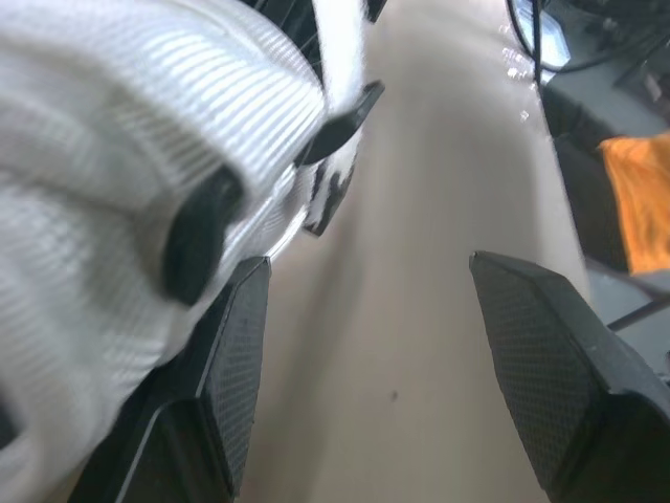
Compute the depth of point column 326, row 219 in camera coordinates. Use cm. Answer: 14.0 centimeters from the camera.
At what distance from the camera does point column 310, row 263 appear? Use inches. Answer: About 5.1 inches.
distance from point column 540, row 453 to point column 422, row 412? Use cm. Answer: Roughly 5.0 centimeters.
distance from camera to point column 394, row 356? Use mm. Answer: Maybe 124 millimeters.
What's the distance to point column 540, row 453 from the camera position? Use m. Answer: I'd say 0.069 meters.
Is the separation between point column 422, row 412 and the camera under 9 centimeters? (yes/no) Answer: no
